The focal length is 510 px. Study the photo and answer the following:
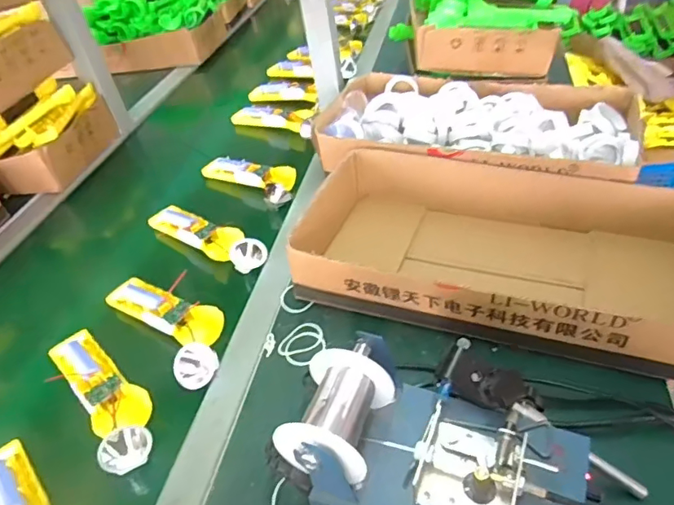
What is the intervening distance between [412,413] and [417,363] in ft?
0.367

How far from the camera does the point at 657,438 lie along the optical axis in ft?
1.391

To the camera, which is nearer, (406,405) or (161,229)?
(406,405)

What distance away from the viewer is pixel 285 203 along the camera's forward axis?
759mm

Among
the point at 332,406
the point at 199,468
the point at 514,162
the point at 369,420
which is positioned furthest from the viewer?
the point at 514,162

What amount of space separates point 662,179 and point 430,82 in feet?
2.259

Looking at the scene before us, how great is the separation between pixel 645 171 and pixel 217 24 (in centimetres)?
115.3

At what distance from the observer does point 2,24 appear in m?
0.827

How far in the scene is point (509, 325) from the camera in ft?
1.607

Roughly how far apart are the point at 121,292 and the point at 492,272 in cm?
44.7

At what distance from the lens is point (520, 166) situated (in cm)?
62.6

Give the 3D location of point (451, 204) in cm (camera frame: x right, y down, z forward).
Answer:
(15.6, -6.6, 68.6)

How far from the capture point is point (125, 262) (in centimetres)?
99.3

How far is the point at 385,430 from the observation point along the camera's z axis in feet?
1.324

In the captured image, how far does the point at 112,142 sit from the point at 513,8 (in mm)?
767

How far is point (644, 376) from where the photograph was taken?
46.3 cm

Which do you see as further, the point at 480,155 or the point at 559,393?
the point at 480,155

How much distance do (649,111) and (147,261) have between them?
114.6cm

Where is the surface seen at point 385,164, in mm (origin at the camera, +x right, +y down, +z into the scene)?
(67, -119, 690)

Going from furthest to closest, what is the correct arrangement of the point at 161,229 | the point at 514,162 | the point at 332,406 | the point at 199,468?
the point at 161,229 → the point at 514,162 → the point at 199,468 → the point at 332,406

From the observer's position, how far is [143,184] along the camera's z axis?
1.042 m

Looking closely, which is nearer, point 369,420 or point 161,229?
point 369,420

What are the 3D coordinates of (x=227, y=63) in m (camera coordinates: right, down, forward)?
(-0.305, -0.532, 1.448)
